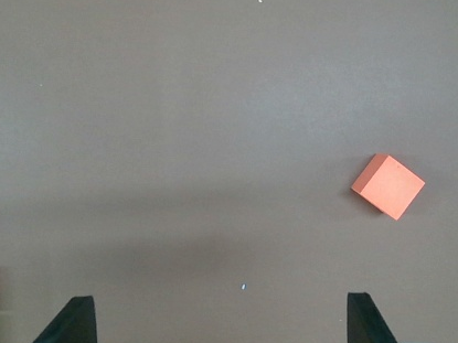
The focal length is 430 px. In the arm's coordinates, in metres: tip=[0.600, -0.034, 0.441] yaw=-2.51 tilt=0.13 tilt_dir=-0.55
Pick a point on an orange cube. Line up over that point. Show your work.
Orange cube: at (385, 183)
Going straight down, the gripper lands at: (255, 189)
Gap right in the picture ≈ 0.168 m
Gap up in the picture ≈ 0.011 m
Picture right, in the arm's axes = (cos(yaw), sin(yaw)) = (cos(-2.51), sin(-2.51)) = (-0.807, -0.590)
Picture up, in the arm's axes = (-sin(yaw), cos(yaw)) = (0.590, -0.807)
Move = gap right × picture right + gap up × picture up = 0.168 × (-0.807, -0.590) + 0.011 × (0.590, -0.807) = (-0.129, -0.108) m
Target = tip + move = (0.600, -0.034) + (-0.129, -0.108) = (0.471, -0.142) m
Length of the move = √((-0.129)² + (-0.108)²) = 0.168 m
Lined up before moving (within 0.02 m)? 0.168 ≥ 0.02, so no
